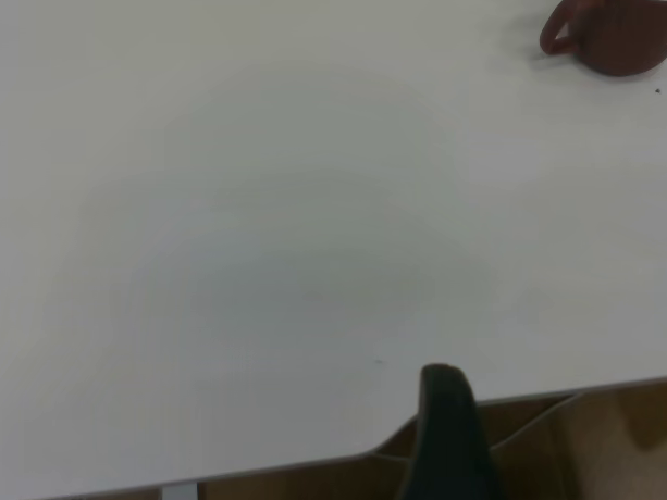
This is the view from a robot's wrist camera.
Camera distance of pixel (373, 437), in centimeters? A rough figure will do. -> About 45 centimeters.
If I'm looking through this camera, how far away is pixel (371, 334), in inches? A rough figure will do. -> Roughly 19 inches from the viewpoint.
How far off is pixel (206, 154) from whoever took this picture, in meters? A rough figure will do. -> Estimated at 0.55 meters.
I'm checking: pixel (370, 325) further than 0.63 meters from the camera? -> No.
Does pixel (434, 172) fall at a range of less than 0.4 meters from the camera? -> No.
